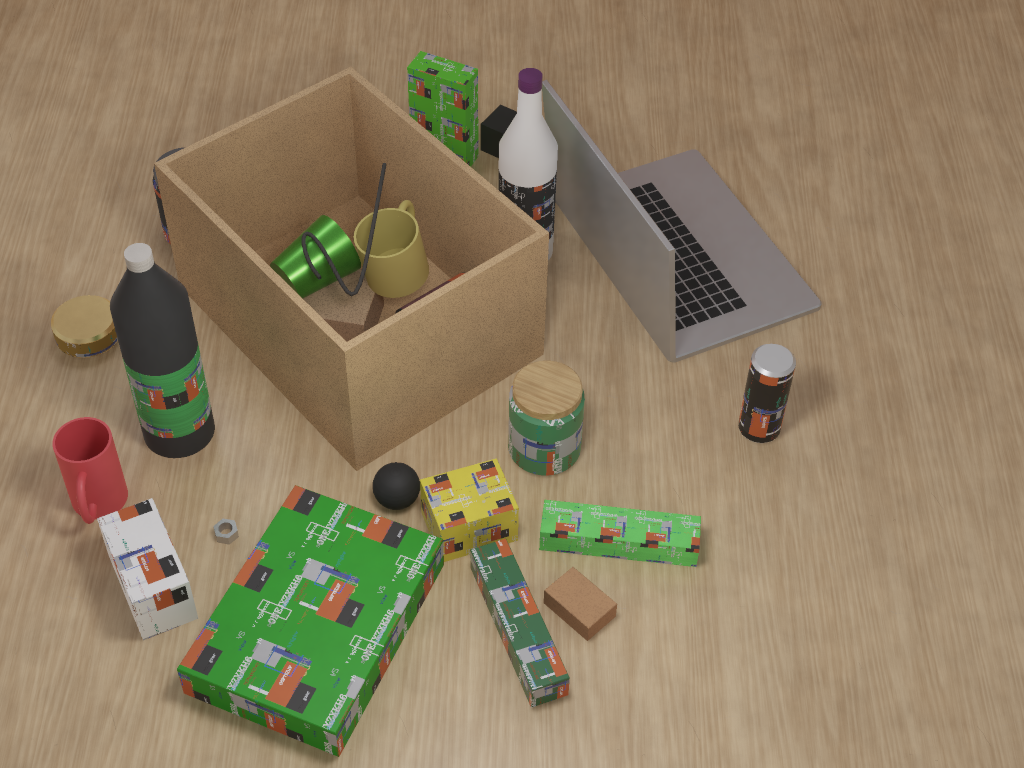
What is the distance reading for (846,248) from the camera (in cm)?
219.1

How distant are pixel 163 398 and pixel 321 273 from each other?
0.27 m

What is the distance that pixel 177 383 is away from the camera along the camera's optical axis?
6.038 feet

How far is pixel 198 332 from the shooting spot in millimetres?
2073

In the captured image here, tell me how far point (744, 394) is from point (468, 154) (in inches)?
23.02

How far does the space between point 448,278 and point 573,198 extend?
20.2 cm

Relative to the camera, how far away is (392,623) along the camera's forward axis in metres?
1.73

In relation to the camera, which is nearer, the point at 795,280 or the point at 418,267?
the point at 418,267

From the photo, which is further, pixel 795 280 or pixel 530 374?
pixel 795 280

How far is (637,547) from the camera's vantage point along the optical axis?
1.83m

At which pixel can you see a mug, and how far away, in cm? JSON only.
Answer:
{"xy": [94, 476], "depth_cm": 181.9}

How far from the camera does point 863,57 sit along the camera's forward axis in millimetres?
2463

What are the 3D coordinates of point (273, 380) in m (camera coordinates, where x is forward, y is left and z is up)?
(2.009, 0.302, 0.004)

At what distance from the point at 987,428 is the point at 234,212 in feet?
3.31

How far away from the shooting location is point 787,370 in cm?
186.9

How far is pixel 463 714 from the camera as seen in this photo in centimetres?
172.0

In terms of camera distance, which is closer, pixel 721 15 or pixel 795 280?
pixel 795 280

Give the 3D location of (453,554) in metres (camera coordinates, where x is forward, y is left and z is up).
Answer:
(1.841, 0.068, -0.198)
